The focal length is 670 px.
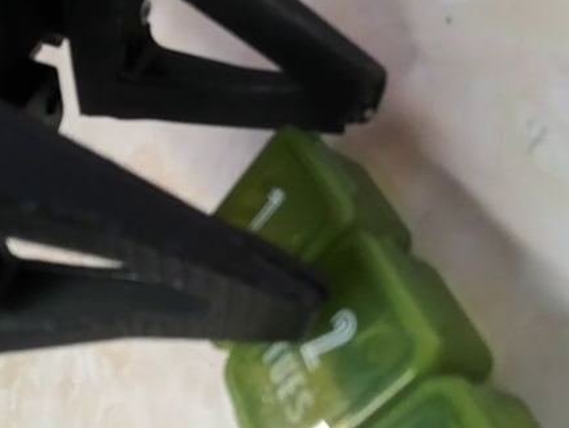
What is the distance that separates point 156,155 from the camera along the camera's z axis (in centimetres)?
21.2

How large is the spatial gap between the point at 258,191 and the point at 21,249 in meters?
0.18

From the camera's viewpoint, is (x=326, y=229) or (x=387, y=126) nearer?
(x=326, y=229)

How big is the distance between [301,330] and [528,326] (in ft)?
0.13

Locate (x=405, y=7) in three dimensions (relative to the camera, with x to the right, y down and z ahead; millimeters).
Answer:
(28, -47, 150)

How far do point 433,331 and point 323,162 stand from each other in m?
0.04

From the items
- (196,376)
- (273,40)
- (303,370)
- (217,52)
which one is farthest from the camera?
(217,52)

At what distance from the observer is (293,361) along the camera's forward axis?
0.11 m

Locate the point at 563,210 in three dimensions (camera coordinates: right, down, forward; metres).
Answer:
(0.047, 0.000, 0.111)

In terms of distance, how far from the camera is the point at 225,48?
0.20 meters

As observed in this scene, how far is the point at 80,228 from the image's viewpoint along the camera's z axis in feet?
0.29

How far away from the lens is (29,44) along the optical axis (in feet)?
0.46

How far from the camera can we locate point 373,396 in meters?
0.10

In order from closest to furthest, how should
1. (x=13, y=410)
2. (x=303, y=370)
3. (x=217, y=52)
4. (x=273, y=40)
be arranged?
1. (x=303, y=370)
2. (x=273, y=40)
3. (x=217, y=52)
4. (x=13, y=410)

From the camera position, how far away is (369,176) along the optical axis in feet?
0.45

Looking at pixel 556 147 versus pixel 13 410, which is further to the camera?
pixel 13 410

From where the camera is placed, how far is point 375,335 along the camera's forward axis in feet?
0.34

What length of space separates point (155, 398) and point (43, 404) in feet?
0.23

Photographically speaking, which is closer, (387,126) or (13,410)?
(387,126)

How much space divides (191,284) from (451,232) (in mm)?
53

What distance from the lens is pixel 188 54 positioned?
15.9 centimetres

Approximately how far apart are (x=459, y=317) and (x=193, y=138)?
0.11m

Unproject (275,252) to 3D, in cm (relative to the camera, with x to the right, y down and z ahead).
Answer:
(-0.1, 0.6, 10.1)
